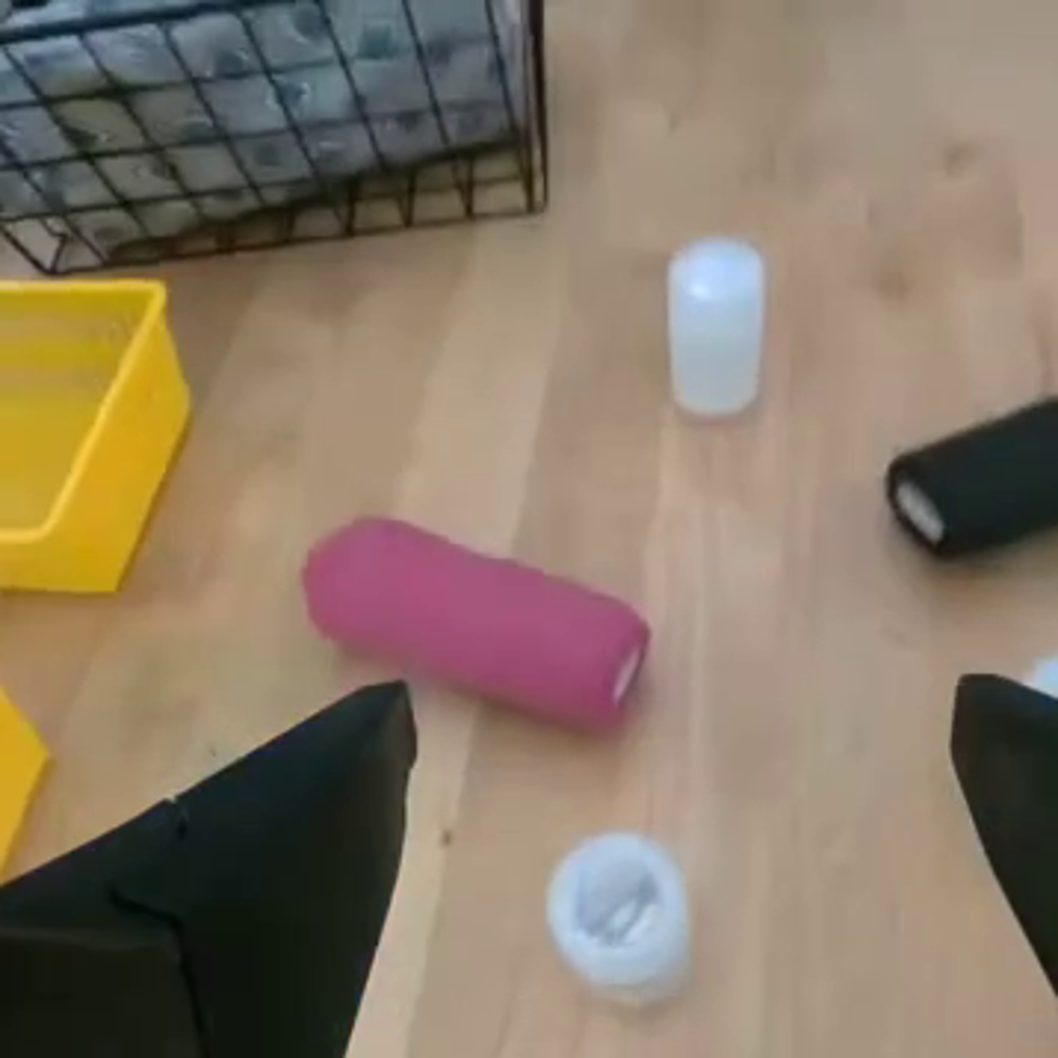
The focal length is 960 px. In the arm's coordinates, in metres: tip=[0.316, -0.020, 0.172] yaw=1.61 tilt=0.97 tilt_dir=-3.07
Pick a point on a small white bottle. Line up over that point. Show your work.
Small white bottle: at (719, 279)
Going straight down, the gripper lands at: (680, 949)
Error right in the picture: about 0.024 m
Error up in the picture: about 0.199 m
Picture right, in the arm's axes = (cos(yaw), sin(yaw)) = (cos(1.61), sin(1.61)) = (-0.039, 0.999)
Picture up, in the arm's axes = (-sin(yaw), cos(yaw)) = (-0.999, -0.039)
Move = error right * picture right + error up * picture up = 0.024 * (-0.039, 0.999) + 0.199 * (-0.999, -0.039) = (-0.200, 0.016) m
Goal = tip + move = (0.316, -0.020) + (-0.200, 0.016) = (0.116, -0.004) m
Length of the move = sqrt((-0.200)^2 + 0.016^2) = 0.201 m
Already lined up (within 0.02 m)? 0.201 >= 0.02, so no
